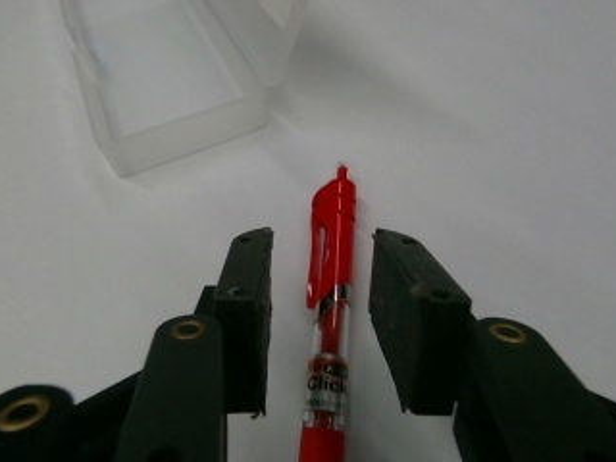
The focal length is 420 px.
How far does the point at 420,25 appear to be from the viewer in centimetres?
22.9

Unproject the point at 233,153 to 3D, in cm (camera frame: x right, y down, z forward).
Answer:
(-3.2, -3.4, 18.0)

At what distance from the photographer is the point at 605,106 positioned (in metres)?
0.192

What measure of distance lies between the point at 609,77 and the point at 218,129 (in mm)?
182

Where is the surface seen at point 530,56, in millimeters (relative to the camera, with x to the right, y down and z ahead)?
(109, -86, 212)

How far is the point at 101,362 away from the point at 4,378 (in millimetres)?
31

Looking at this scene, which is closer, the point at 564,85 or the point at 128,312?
the point at 128,312

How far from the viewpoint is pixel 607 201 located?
164mm

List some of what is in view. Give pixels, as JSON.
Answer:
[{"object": "clear case", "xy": [170, 87]}]

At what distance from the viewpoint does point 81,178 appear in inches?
6.86

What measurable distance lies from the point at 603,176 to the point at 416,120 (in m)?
0.075

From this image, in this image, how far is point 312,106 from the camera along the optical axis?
0.196 metres

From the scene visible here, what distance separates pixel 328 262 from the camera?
0.133 meters

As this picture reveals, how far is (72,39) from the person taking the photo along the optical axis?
232mm

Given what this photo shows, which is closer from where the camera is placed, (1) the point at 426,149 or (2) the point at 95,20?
(1) the point at 426,149

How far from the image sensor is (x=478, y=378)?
0.206 ft

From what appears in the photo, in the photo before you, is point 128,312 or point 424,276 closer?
point 424,276

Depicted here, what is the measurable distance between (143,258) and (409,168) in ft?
0.363
